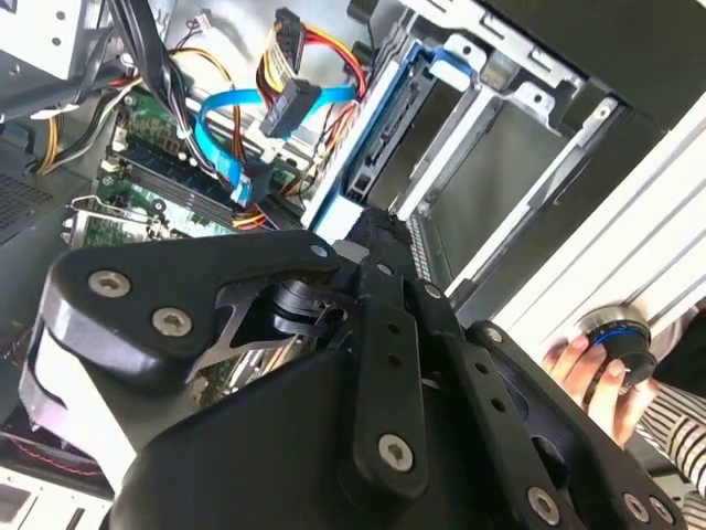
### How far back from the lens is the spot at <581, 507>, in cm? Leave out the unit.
8.4

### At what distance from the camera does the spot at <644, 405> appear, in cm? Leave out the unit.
42.3

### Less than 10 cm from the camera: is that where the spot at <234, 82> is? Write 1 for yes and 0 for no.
0

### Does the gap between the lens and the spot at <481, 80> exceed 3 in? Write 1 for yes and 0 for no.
1

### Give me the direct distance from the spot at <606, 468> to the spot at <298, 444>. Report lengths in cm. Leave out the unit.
6.3

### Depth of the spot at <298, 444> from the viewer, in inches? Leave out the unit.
2.5

